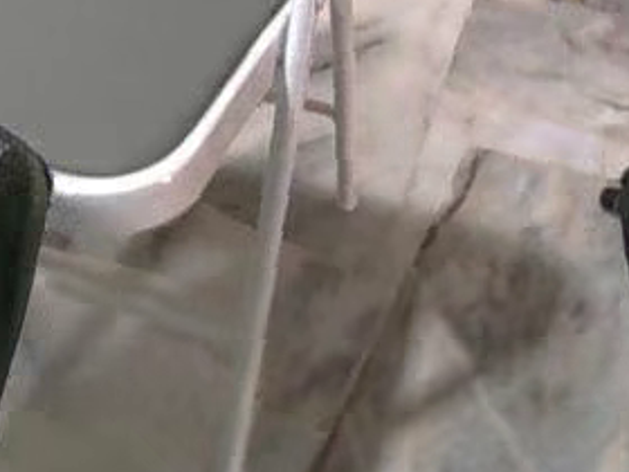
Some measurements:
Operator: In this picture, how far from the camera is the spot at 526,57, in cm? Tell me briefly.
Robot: Approximately 129.3 centimetres.
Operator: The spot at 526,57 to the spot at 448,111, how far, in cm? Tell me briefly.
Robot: Close to 16.6 centimetres.
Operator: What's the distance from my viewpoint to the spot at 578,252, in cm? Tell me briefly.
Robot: The spot at 578,252 sits about 107.2 centimetres away.
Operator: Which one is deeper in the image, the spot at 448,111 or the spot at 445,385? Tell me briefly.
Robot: The spot at 448,111 is deeper.
